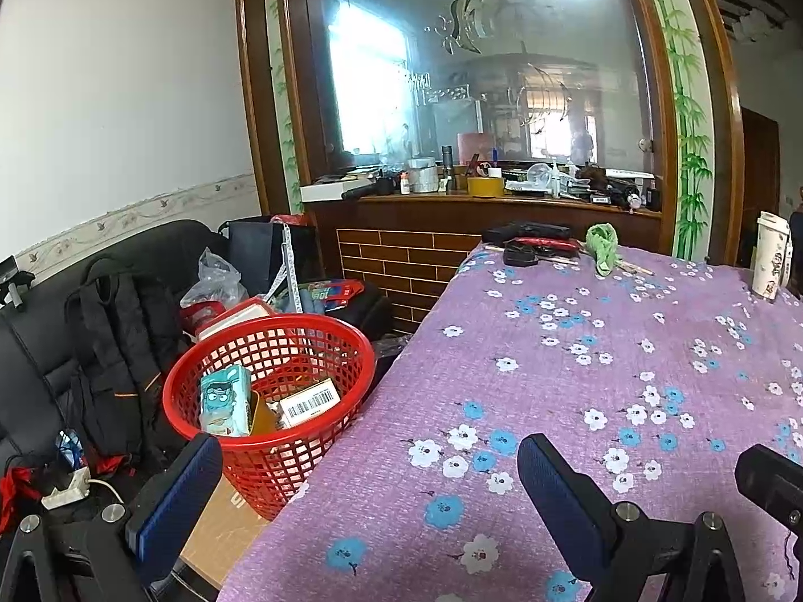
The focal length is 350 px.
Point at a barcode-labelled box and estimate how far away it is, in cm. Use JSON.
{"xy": [310, 403], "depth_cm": 27.1}
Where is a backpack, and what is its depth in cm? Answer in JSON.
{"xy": [117, 355], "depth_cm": 66.5}
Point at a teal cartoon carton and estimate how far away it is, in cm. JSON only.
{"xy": [225, 403], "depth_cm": 30.2}
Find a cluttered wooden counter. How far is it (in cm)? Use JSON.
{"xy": [486, 213], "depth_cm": 90.3}
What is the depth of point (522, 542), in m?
0.173
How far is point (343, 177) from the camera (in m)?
1.153
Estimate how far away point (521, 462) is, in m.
0.106
